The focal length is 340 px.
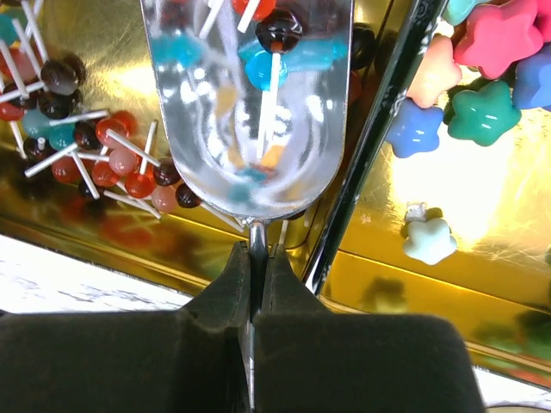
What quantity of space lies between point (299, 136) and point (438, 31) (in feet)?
0.193

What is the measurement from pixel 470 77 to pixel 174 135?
0.107 meters

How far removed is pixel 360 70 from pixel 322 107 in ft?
0.079

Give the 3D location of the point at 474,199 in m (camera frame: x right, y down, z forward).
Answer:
(0.088, -0.004, 0.150)

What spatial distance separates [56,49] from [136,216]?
0.281 ft

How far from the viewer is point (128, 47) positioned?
14.3 cm

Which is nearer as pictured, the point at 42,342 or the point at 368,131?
the point at 42,342

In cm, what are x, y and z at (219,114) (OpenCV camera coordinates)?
(-1.9, -3.0, 10.8)

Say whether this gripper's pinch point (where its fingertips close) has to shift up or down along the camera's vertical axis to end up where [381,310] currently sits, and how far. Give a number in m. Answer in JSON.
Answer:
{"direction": "down", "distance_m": 0.026}

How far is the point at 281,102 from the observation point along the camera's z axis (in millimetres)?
106

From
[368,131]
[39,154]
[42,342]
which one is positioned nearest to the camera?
[42,342]

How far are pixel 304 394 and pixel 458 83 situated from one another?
0.426 ft

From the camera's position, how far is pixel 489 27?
0.102 meters

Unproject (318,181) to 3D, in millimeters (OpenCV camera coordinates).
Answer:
(14, -9, 117)

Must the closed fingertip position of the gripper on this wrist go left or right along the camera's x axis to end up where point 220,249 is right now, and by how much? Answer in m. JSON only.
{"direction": "left", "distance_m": 0.024}

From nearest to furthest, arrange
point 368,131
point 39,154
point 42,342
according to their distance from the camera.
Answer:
point 42,342 < point 368,131 < point 39,154

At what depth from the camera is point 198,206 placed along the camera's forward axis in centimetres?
18.2

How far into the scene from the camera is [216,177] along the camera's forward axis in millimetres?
117

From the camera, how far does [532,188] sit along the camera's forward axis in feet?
0.469

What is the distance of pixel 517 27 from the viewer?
0.331 ft

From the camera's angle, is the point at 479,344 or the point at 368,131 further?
the point at 479,344

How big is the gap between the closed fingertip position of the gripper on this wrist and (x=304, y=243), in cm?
3.5

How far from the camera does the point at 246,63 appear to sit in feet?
0.330

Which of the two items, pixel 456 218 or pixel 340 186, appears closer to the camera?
pixel 340 186

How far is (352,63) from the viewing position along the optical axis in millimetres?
116

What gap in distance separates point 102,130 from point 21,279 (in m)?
0.199

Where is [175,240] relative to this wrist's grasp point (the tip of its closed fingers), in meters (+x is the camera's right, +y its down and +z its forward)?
(-0.047, -0.003, 0.026)
